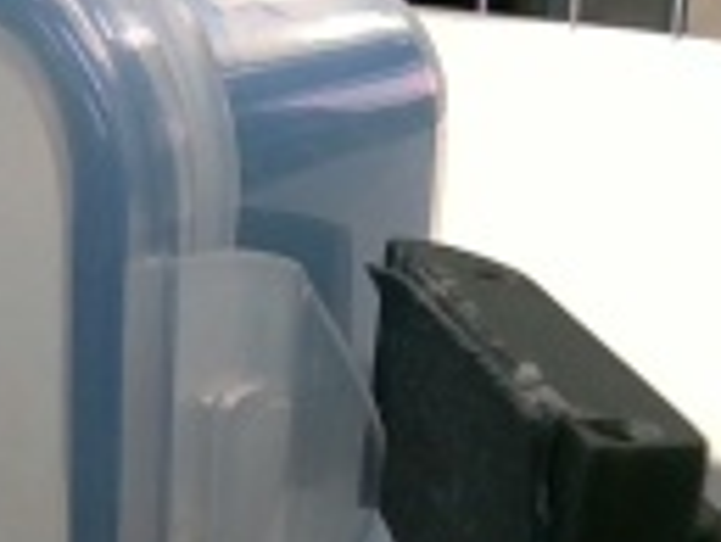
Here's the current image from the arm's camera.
which one closer to camera, the spot at pixel (x=662, y=231) or the spot at pixel (x=500, y=539)?
spot at pixel (x=500, y=539)
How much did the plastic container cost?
I can't tell from the photo.
Say the depth of the spot at pixel (x=360, y=243). (in millimeters)
120
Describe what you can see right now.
A black gripper finger is beside a translucent, bluish plastic container with a clear side clip, against a bright white background.
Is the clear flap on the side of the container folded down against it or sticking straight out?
It's folded down against the container's side.
